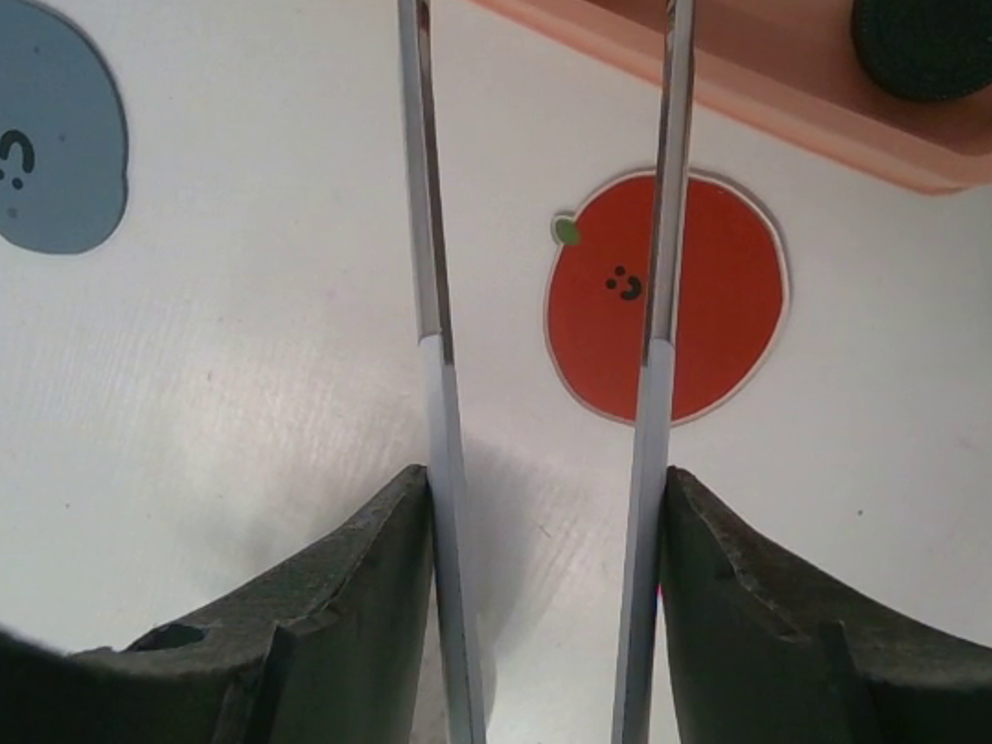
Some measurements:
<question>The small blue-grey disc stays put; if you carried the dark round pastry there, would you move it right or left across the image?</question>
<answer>left</answer>
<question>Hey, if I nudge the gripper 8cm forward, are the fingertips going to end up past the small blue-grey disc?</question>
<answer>nope</answer>
